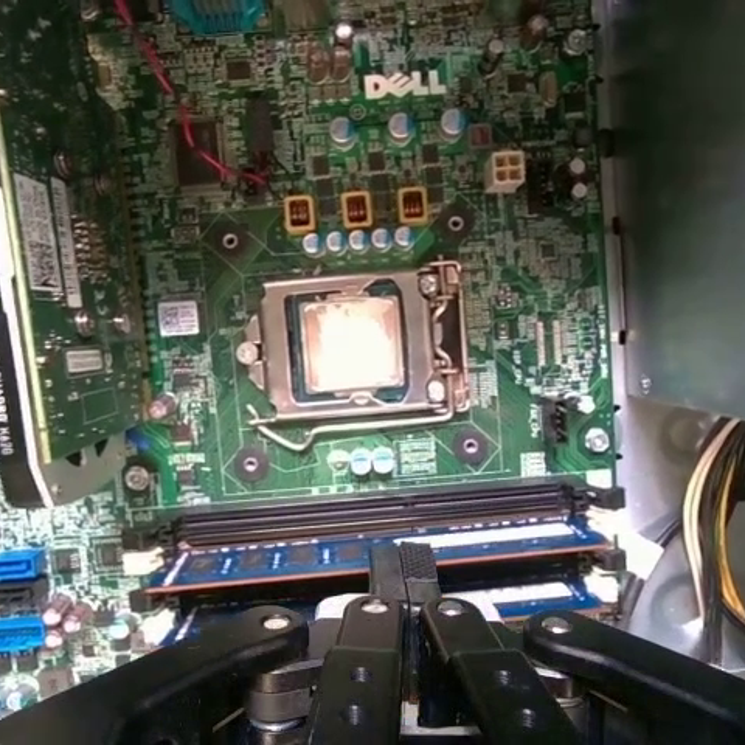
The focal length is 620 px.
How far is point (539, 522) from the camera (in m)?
0.20
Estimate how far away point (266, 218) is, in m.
0.20
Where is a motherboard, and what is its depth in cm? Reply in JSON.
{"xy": [258, 256], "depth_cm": 20.4}
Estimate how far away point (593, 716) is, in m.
0.10
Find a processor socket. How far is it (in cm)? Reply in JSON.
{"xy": [343, 345], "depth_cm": 20.2}
